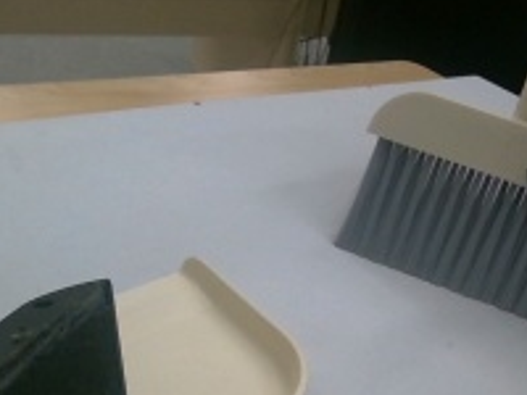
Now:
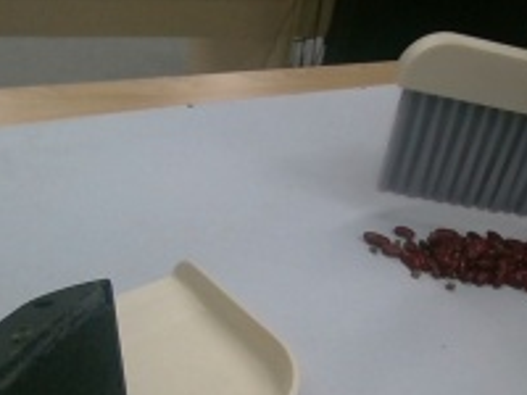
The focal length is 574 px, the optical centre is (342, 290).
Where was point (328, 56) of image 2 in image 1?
[332, 56]
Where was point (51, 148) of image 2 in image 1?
[59, 145]
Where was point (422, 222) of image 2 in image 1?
hidden
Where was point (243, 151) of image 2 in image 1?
[250, 149]
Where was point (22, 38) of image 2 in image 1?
[27, 36]
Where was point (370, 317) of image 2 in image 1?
[376, 315]
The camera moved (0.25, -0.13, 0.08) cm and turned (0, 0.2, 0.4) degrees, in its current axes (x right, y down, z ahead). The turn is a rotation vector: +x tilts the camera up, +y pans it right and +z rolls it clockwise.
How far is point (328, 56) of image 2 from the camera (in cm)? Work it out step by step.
Same point in image 1: (332, 56)
Lens distortion: small
Without the rotation = (332, 56) rotated by (0, -0.2, -0.4) degrees = (328, 56)
Parallax in x = 328 − 328 = 0 px, too small to triangulate
Depth ≈ 166.3 cm
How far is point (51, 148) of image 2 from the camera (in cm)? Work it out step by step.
Same point in image 1: (59, 145)
Lens distortion: small
Without the rotation = (59, 145) rotated by (0, -0.2, -0.4) degrees = (55, 147)
Parallax in x = 55 − 51 = 4 px, too small to triangulate
Depth ≈ 34.9 cm
